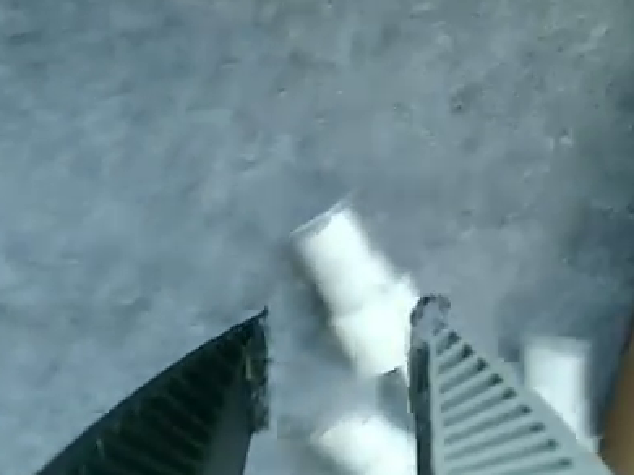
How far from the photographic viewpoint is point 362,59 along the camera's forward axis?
0.189m

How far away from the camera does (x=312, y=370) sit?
0.194 meters

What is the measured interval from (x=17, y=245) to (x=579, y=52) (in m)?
0.154

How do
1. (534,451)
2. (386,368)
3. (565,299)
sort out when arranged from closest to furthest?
(534,451) < (386,368) < (565,299)

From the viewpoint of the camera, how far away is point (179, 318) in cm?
19.0

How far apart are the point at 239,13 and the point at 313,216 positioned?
0.181ft

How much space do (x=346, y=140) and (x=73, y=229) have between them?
7.4cm

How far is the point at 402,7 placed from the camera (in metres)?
0.189

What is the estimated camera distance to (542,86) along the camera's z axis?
0.634 ft

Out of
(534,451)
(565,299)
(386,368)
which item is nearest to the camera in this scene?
(534,451)

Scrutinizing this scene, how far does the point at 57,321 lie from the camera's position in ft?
0.615

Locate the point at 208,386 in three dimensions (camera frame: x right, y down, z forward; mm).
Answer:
(-17, 24, 116)

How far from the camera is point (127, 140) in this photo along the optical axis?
0.609 feet

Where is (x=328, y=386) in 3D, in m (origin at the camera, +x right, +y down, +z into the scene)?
(0.003, 0.039, 0.194)

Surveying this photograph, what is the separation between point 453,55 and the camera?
0.626 ft

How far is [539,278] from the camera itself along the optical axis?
0.645 feet

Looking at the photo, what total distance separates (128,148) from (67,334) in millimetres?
51

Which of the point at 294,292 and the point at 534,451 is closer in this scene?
the point at 534,451

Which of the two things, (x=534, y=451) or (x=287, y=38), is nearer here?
(x=534, y=451)

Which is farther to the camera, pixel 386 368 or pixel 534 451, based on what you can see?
pixel 386 368

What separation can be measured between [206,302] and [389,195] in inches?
2.18

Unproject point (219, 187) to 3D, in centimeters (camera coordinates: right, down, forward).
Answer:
(-2.5, -1.3, 18.8)

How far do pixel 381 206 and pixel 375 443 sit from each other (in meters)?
0.060
